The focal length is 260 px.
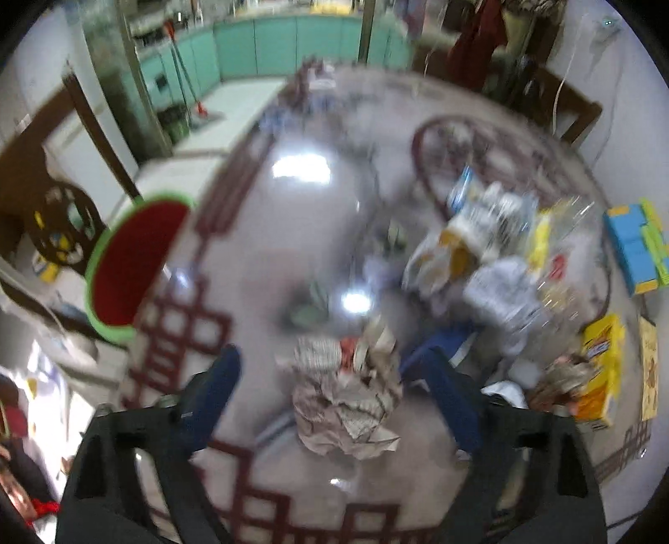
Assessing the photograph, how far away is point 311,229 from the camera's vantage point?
227mm

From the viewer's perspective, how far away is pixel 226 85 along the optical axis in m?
1.95

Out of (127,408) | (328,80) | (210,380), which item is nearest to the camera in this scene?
(210,380)

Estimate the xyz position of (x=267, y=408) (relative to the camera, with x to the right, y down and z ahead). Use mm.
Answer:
(-43, 94, 160)

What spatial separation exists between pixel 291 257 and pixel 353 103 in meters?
0.30

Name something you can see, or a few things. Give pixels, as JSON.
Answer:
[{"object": "crumpled newspaper ball", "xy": [347, 398]}]

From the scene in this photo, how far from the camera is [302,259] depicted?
0.701ft

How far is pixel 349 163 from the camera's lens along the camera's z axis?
0.895 feet

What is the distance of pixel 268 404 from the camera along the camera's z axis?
16.1 centimetres

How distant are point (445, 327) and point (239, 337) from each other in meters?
0.16

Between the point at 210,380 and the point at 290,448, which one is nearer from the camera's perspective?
the point at 210,380

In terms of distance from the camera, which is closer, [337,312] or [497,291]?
[497,291]

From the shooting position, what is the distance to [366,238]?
0.23m

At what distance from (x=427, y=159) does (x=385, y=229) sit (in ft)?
0.47

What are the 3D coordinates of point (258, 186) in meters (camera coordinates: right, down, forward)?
(-0.074, -0.092, 0.250)

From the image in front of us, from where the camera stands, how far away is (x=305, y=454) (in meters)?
0.15

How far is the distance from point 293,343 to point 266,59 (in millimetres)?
2792

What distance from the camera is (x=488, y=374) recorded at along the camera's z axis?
0.569 feet
